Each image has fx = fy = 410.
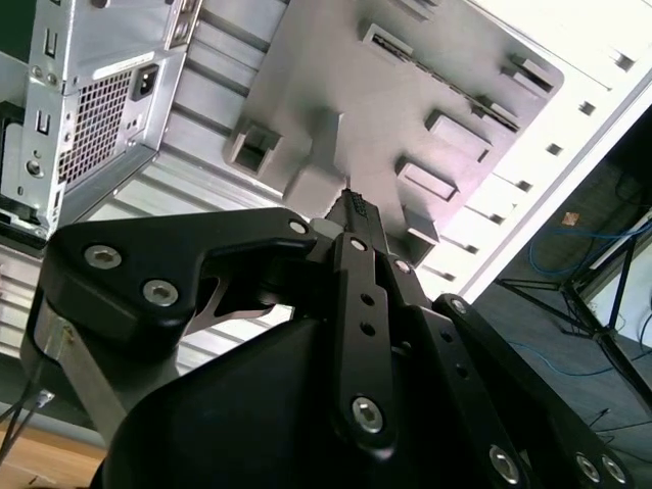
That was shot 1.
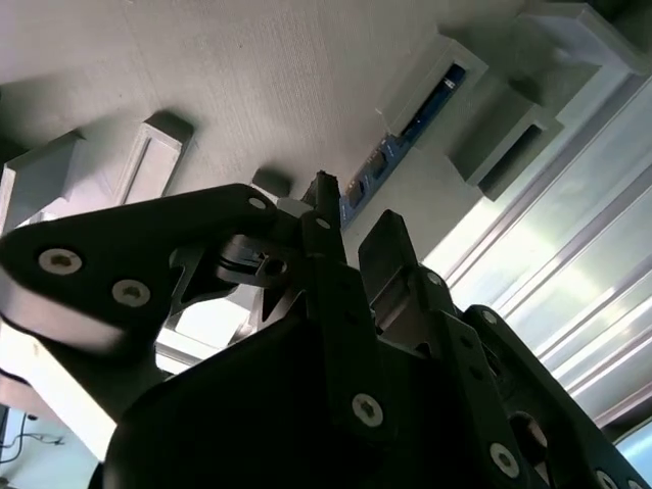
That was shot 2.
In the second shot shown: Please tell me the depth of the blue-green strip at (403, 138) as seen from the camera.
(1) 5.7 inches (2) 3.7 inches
1

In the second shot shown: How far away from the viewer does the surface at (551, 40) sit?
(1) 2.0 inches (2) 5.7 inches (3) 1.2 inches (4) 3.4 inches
2

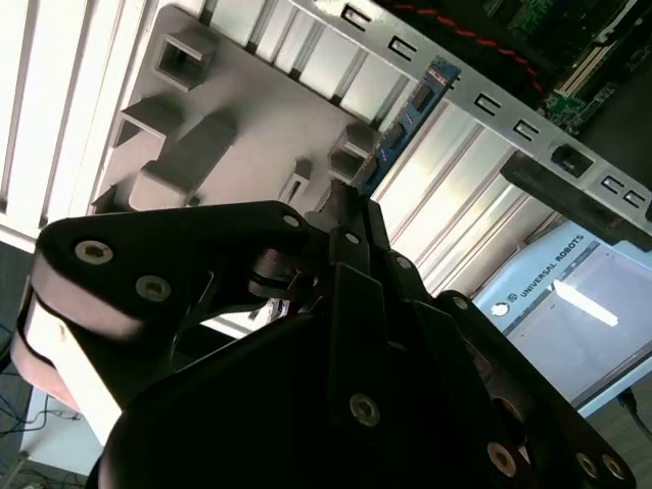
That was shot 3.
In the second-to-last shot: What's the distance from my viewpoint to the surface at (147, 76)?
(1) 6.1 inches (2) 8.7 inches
1

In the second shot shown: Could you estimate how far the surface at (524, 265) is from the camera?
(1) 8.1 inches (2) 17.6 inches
1

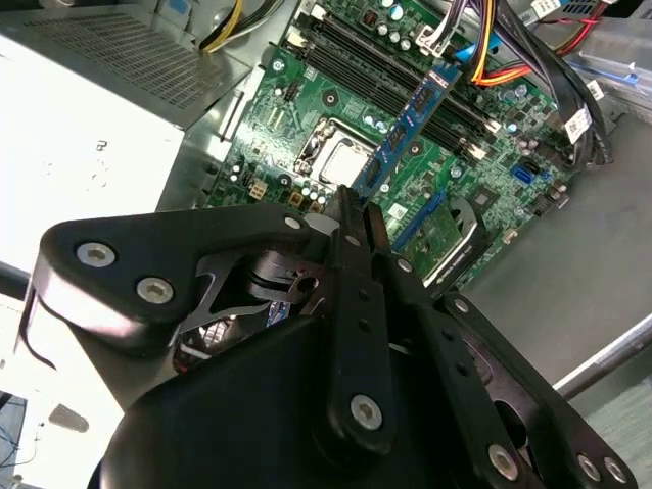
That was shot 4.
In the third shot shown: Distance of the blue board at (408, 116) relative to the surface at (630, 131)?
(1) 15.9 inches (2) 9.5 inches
2

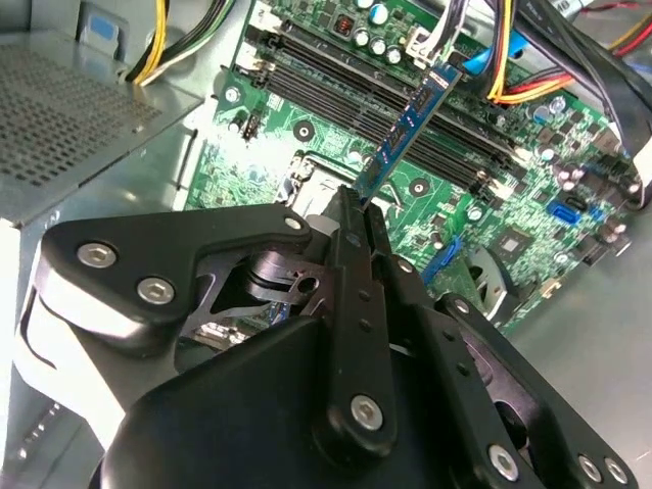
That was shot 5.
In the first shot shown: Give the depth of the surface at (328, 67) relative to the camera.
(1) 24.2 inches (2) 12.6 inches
2

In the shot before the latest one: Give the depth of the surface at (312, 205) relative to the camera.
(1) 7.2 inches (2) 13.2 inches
2

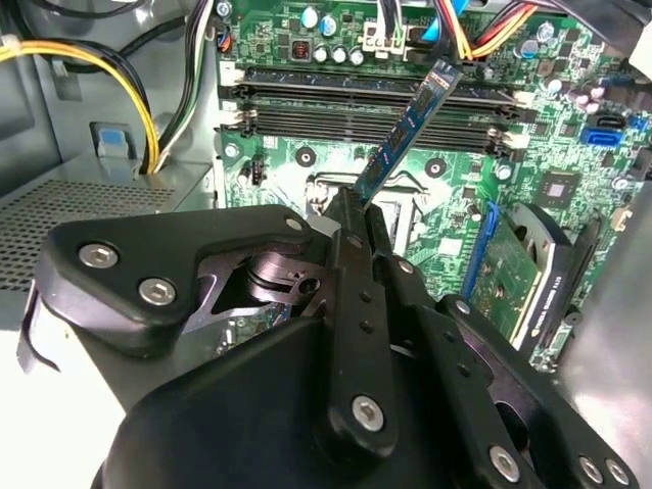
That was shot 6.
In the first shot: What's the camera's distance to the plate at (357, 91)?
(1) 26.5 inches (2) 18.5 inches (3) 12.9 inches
3

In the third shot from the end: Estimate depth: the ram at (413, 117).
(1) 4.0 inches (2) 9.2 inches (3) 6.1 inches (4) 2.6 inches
3

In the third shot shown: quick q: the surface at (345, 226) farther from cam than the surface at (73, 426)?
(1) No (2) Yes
1

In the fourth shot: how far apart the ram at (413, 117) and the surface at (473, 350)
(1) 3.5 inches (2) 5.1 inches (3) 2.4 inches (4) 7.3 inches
1

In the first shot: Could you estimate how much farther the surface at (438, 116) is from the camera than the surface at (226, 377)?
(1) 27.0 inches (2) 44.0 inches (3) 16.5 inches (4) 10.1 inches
4

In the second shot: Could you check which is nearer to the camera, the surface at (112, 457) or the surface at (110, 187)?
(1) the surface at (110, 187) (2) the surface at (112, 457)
2

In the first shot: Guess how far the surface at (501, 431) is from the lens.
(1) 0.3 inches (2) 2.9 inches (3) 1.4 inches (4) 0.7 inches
2

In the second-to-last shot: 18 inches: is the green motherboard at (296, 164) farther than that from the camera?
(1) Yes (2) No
2

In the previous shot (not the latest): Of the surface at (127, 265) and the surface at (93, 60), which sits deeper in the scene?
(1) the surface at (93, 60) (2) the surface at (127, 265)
1

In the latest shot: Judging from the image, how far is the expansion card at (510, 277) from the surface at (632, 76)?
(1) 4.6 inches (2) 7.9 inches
1

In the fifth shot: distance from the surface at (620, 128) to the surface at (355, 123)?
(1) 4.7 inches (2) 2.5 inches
1

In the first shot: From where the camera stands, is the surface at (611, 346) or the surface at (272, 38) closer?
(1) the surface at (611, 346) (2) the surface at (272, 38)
2

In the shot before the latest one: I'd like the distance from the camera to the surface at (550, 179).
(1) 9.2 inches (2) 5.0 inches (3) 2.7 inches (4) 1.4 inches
1

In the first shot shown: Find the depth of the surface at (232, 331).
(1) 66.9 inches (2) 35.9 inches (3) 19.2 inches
3

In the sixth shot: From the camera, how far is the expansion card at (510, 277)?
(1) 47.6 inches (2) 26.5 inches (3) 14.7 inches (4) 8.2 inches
4

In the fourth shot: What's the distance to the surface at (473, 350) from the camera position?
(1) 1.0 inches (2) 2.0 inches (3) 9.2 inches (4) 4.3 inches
4

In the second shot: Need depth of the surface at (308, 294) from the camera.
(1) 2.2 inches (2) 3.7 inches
2

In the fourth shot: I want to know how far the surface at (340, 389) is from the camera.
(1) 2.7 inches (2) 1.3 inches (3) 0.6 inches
1

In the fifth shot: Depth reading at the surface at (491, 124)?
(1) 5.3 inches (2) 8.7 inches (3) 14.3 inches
2

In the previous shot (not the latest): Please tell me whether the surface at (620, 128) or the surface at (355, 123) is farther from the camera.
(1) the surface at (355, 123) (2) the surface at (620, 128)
1

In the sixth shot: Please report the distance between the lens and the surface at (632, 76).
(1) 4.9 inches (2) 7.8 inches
2

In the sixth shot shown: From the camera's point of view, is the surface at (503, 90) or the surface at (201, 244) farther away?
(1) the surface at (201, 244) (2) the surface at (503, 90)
2

